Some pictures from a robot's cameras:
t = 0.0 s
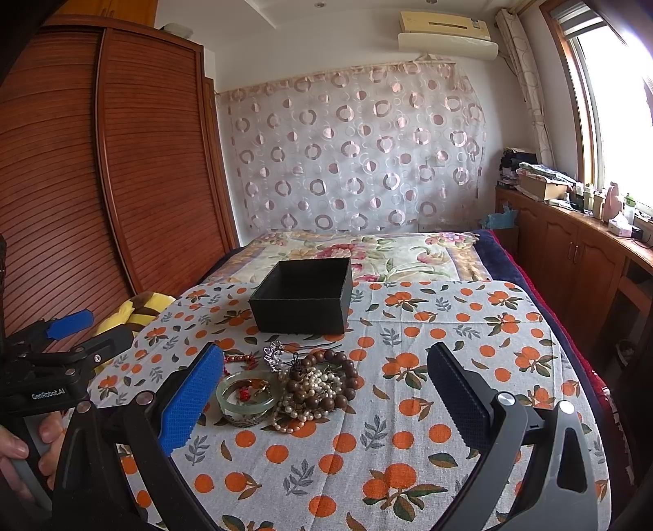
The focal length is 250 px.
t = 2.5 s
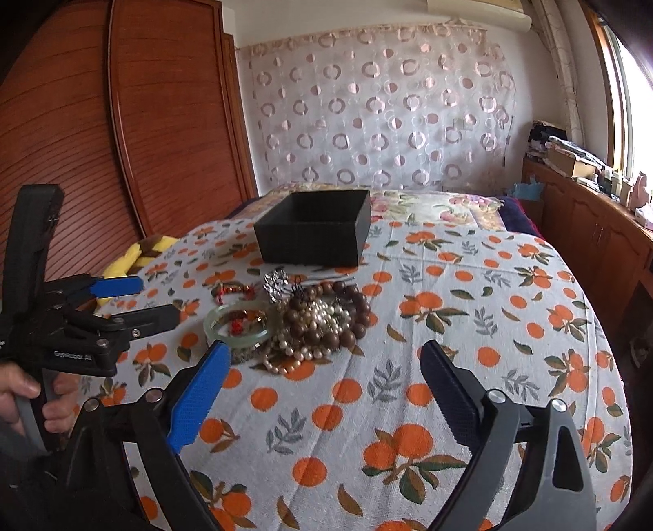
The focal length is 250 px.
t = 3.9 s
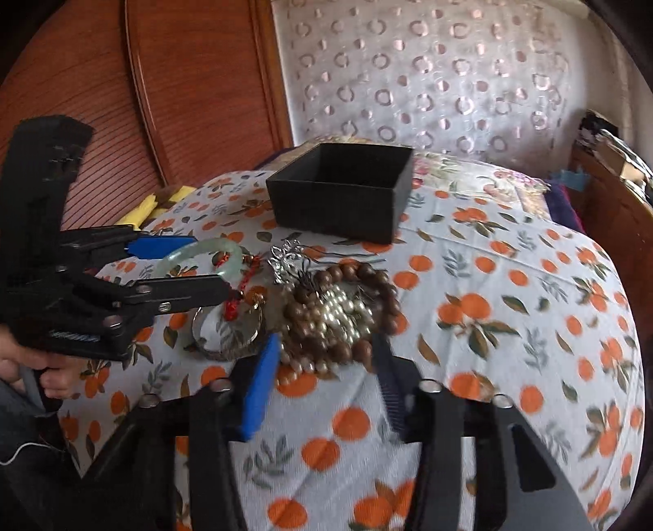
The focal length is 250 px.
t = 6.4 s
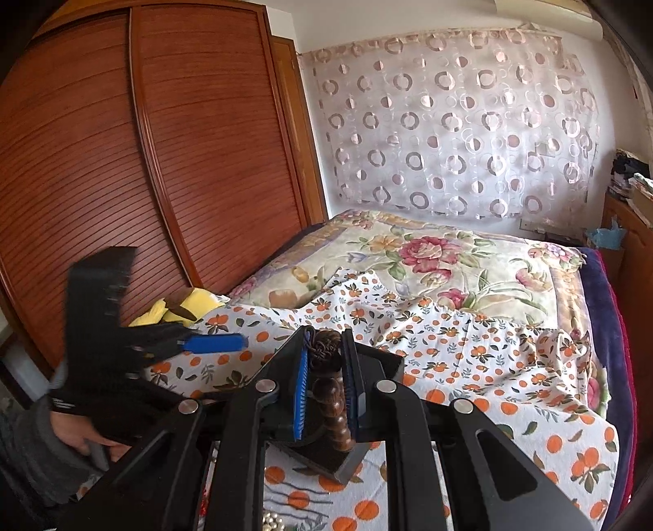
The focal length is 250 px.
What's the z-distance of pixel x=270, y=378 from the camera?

0.3 feet

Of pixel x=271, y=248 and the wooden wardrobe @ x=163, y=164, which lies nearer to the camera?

the wooden wardrobe @ x=163, y=164

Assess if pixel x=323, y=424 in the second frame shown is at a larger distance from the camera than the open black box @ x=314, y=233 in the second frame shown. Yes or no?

no

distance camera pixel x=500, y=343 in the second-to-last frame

0.5 feet

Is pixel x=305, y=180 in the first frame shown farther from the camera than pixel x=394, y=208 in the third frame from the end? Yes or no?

yes

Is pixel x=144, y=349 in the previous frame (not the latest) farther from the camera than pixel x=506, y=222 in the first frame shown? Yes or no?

no

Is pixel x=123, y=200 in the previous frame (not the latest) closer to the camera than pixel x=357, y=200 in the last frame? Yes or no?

yes

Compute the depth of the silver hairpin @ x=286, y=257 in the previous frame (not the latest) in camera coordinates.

0.7 feet

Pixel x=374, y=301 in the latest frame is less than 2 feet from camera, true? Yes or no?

no

